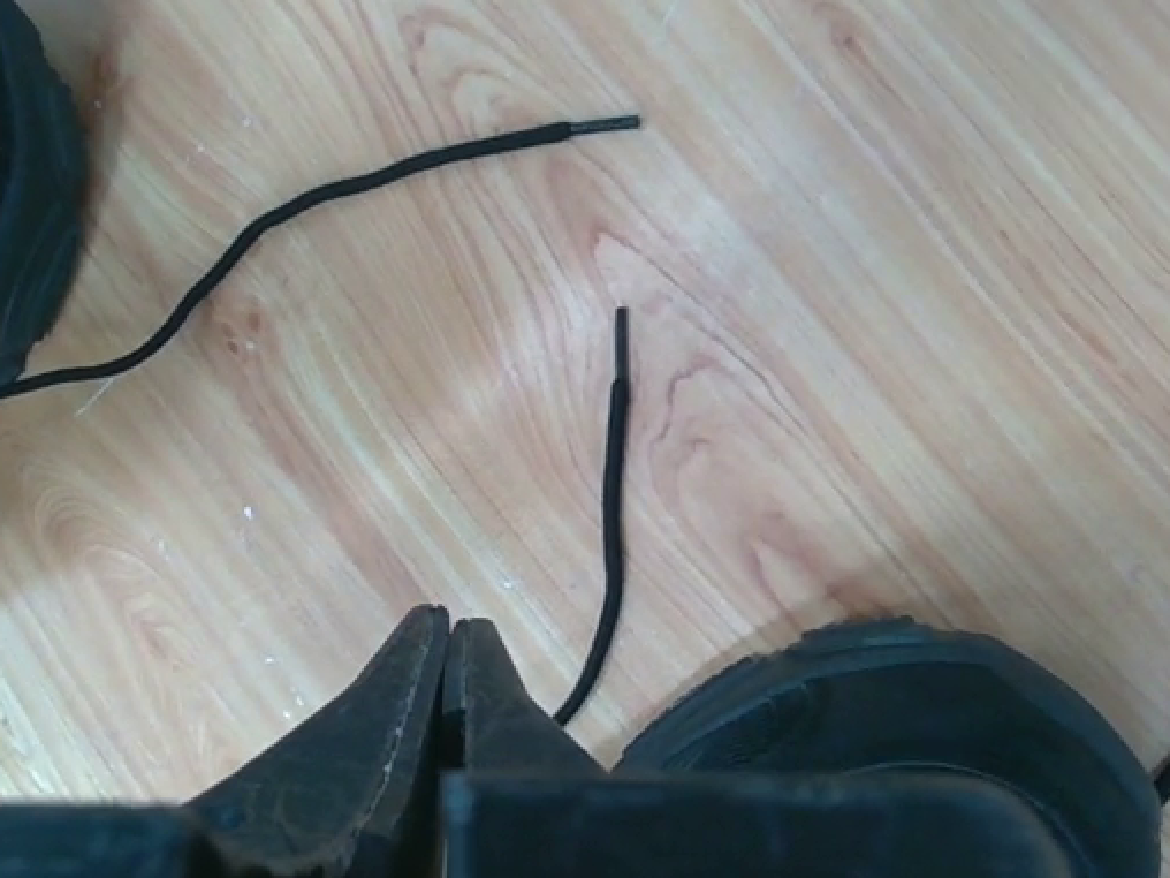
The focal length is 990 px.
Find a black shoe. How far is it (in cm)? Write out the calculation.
Pixel: (890, 694)
Edges: (724, 671), (1157, 852)
Span in the image = √((1157 - 724)² + (852 - 671)²) = 469 px
Physical span ≈ 9.1 cm
Distance from the camera = focal length × physical span / span in the image = 990 × 9.1 / 469 = 19.2 cm
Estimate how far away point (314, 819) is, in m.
0.07
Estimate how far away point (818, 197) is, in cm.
21.9
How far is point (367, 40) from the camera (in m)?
0.26
